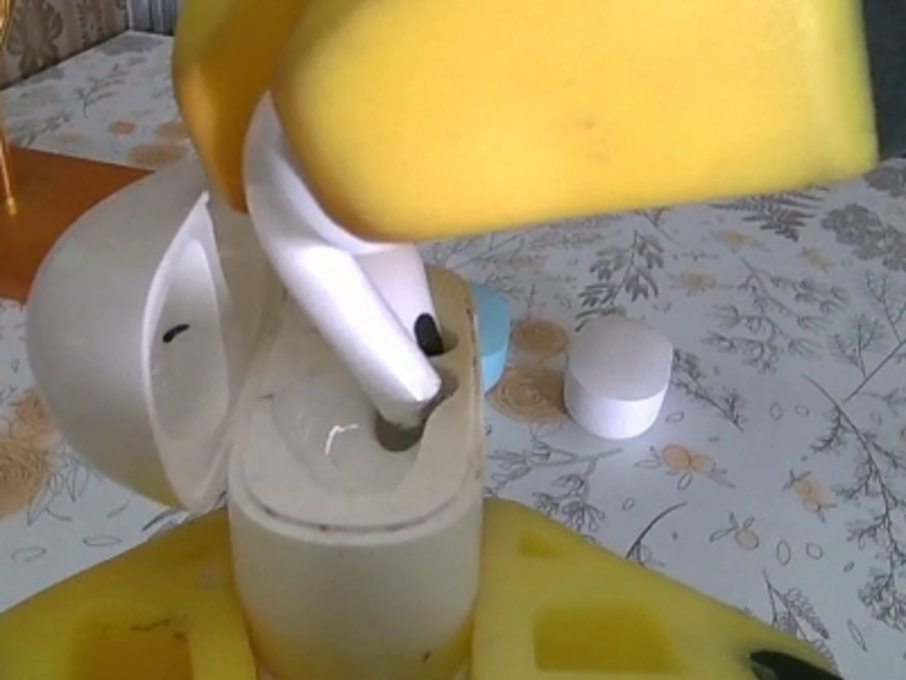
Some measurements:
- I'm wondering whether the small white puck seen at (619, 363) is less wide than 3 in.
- Yes.
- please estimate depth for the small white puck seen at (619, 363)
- 0.362 m.
